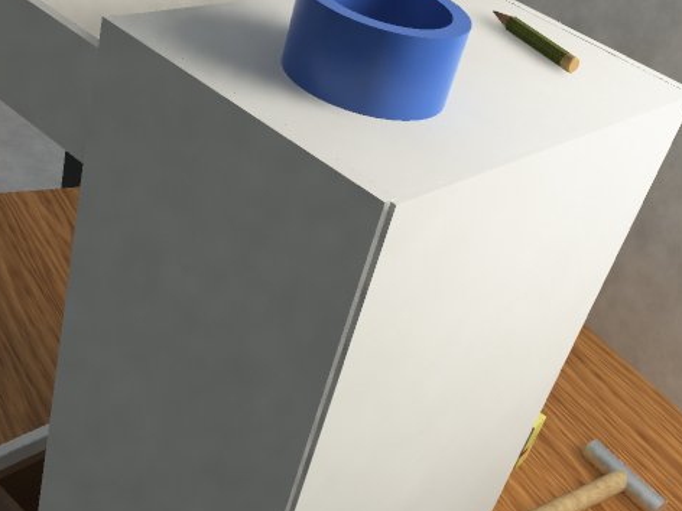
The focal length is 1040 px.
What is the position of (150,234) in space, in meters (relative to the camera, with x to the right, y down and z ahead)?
(-0.111, -0.012, 0.603)

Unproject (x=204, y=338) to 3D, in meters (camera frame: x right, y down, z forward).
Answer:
(-0.079, 0.048, 0.596)

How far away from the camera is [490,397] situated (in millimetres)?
759

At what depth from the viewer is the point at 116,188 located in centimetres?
61.3

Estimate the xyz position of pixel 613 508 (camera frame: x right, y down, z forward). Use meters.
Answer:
(0.313, 0.291, 1.180)

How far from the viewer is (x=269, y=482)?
0.59 meters

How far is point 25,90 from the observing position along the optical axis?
67.4 cm

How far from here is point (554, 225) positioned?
2.171 ft

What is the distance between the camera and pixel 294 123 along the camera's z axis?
529mm

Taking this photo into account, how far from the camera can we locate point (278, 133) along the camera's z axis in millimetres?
515

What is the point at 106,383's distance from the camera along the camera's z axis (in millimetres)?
676

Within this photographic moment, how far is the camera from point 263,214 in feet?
1.76
